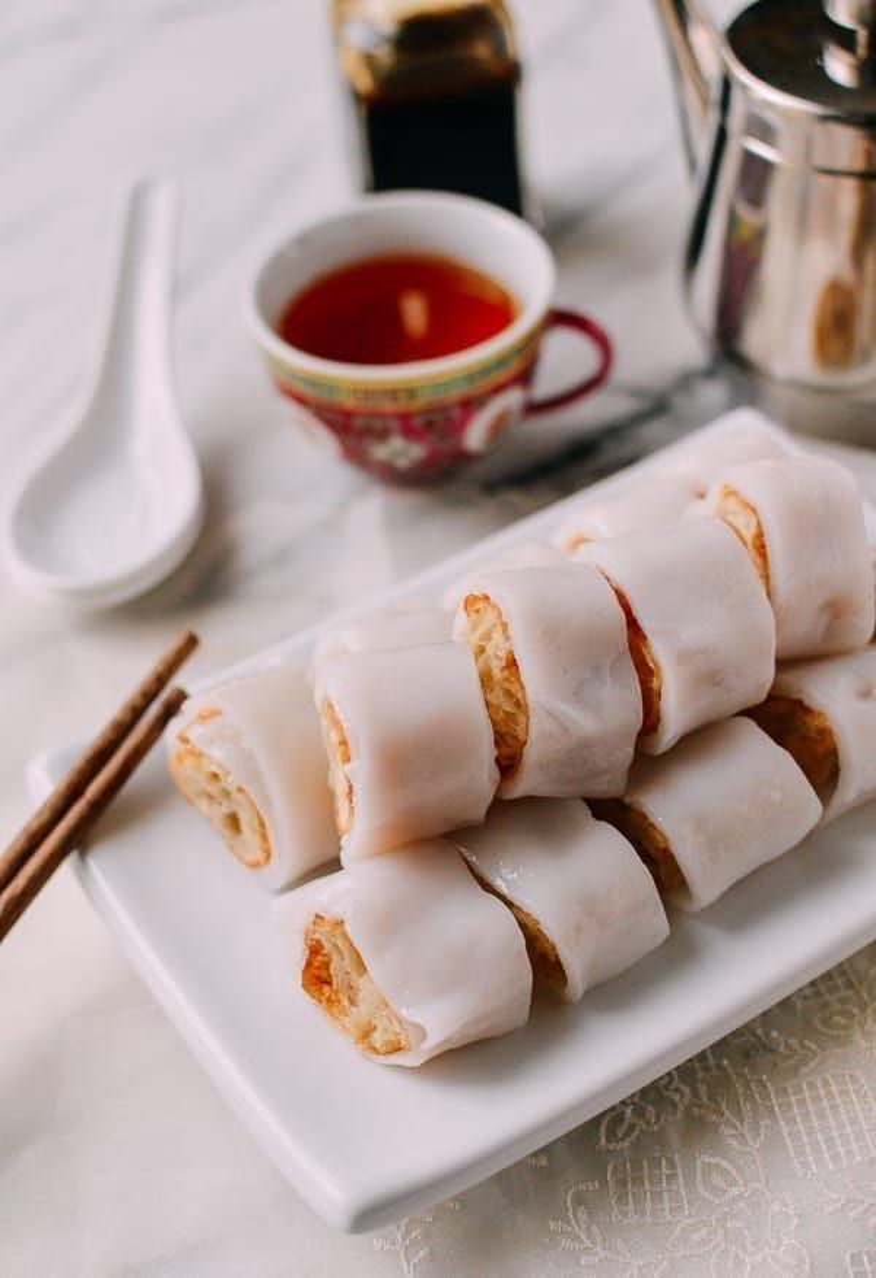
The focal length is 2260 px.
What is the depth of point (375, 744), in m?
0.482
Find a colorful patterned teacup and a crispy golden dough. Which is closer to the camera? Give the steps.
Colorful patterned teacup: pixel (419, 390), depth ≈ 59.8 cm
Crispy golden dough: pixel (498, 679), depth ≈ 49.5 cm
Depths: 49.5 < 59.8
Closer: crispy golden dough
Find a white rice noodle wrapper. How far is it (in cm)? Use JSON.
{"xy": [422, 944], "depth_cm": 47.8}
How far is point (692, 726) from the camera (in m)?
0.503
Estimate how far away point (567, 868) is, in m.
0.490
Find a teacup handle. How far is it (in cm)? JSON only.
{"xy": [587, 381], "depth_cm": 66.9}
